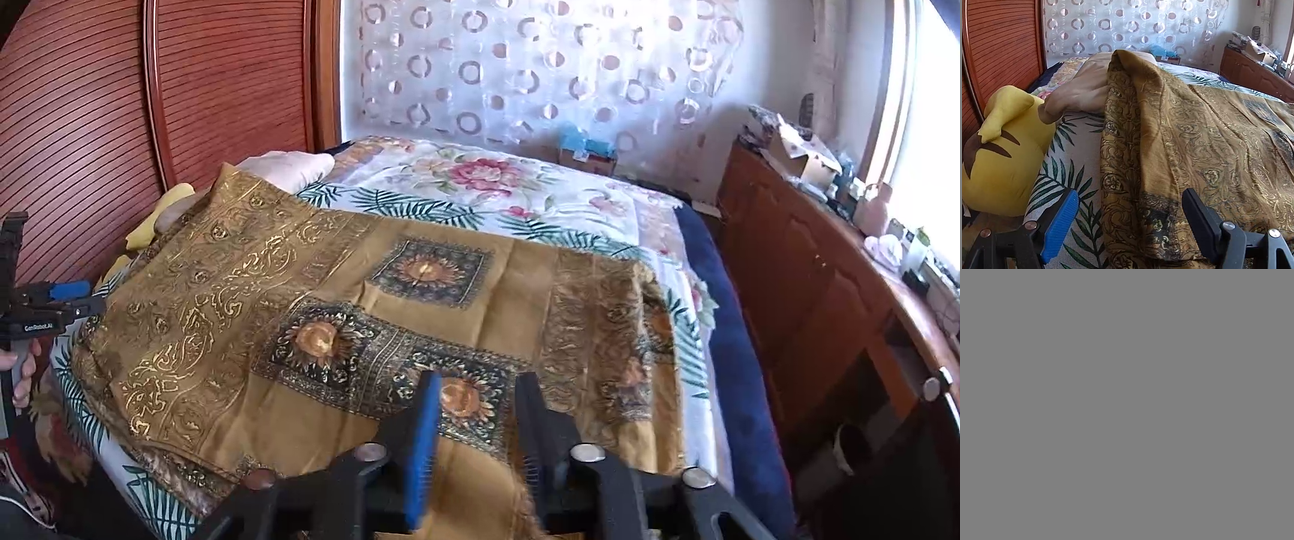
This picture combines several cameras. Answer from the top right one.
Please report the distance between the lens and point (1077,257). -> About 10 cm
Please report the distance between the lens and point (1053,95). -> About 23 cm
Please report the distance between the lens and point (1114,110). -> About 21 cm
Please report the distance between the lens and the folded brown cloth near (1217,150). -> About 17 cm
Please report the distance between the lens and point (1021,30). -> About 68 cm
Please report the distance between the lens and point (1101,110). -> About 22 cm
